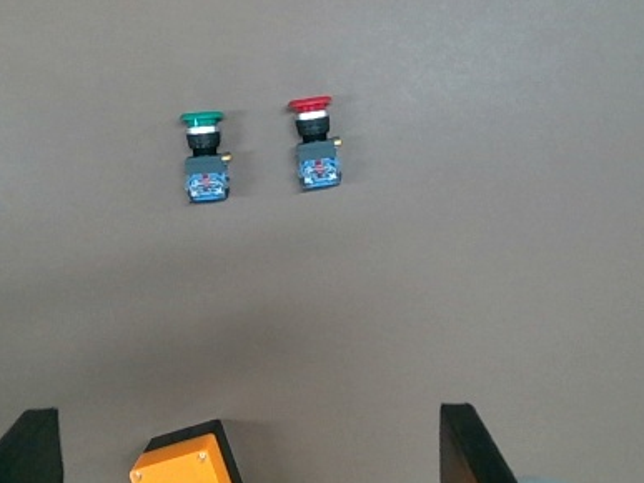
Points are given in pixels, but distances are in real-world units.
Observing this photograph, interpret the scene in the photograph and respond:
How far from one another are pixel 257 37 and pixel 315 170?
13.2cm

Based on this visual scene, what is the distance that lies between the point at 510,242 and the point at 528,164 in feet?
0.234

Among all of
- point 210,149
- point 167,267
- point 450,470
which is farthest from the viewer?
point 167,267

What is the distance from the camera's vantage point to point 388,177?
1.892ft

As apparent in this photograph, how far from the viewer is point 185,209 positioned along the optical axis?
586mm

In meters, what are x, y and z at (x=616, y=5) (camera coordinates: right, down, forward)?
(0.253, -0.203, 0.546)

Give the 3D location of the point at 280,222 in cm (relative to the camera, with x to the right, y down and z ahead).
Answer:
(-3.8, -1.8, 58.6)

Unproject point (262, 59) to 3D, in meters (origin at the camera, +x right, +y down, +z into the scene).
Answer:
(-0.054, -0.163, 0.562)

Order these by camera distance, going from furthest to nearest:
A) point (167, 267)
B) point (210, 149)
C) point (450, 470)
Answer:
point (167, 267), point (210, 149), point (450, 470)

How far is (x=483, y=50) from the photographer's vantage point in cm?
55.6

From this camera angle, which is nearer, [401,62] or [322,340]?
[401,62]

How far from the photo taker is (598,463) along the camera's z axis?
0.613 m

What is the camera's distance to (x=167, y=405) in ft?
2.020

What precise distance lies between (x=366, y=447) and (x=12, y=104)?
1.502 ft

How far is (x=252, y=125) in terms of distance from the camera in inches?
22.54

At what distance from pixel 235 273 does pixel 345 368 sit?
0.133 metres

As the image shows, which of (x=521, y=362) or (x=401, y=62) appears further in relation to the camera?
(x=521, y=362)

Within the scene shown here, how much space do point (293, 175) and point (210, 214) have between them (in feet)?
0.276

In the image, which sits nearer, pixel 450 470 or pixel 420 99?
pixel 450 470

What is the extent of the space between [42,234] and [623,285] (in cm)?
53.1

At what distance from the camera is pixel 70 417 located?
620 mm

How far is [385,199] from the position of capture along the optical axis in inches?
22.84

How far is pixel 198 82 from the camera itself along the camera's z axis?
0.567 m
